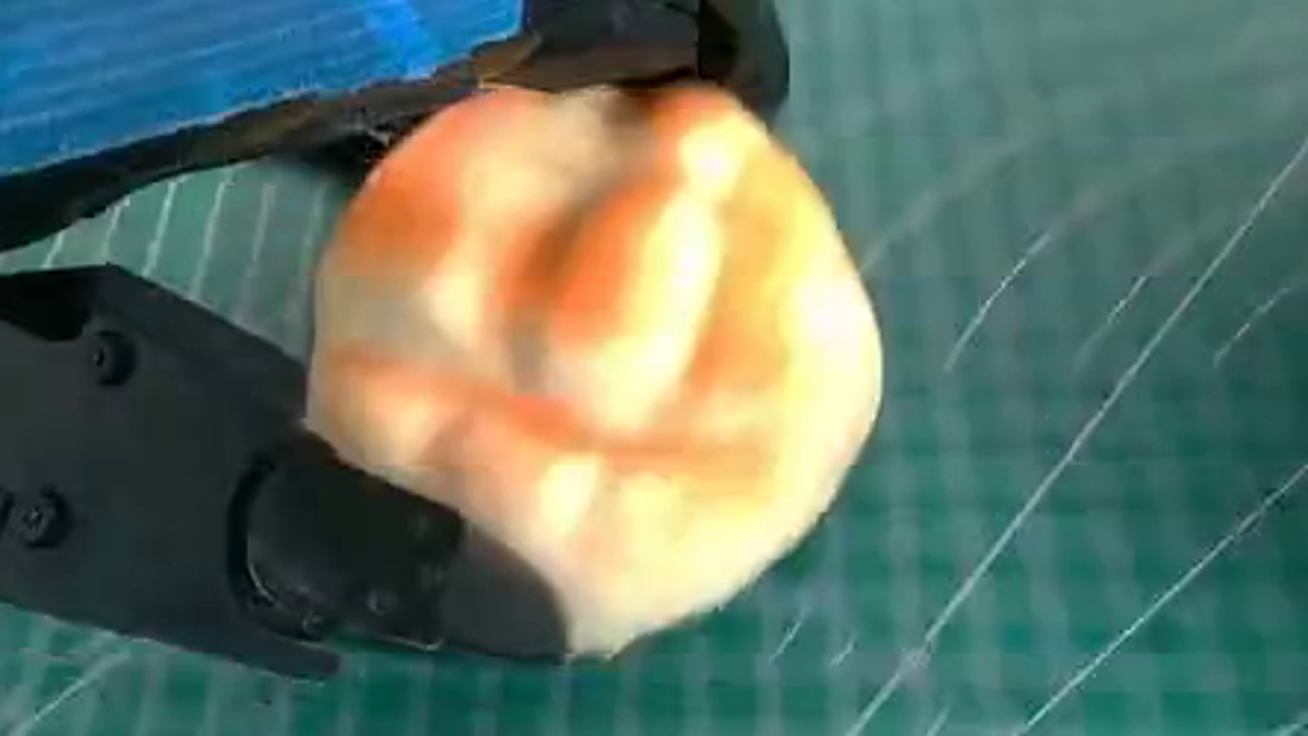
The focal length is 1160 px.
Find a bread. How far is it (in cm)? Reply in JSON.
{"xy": [602, 340], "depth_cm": 13.0}
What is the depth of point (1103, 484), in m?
0.170
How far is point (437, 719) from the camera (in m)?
0.160
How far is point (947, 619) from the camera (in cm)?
16.1
